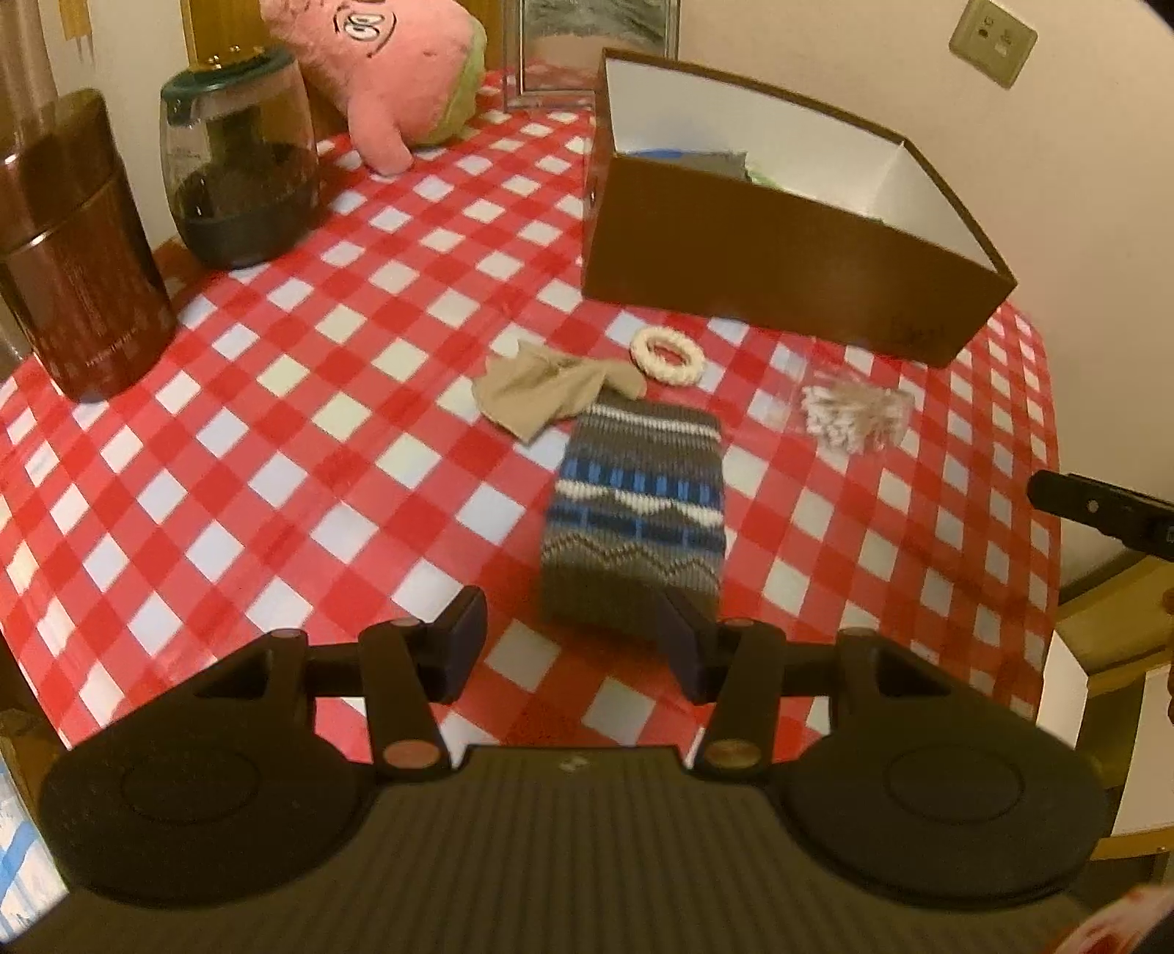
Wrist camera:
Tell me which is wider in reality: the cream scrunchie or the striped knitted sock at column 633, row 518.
the striped knitted sock

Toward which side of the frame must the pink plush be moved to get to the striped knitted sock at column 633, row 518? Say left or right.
right

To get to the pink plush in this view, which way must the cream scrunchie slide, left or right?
left

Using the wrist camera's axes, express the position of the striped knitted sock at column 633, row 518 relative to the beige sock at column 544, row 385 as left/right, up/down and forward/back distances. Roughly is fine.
5 cm right / 7 cm down / 3 cm back

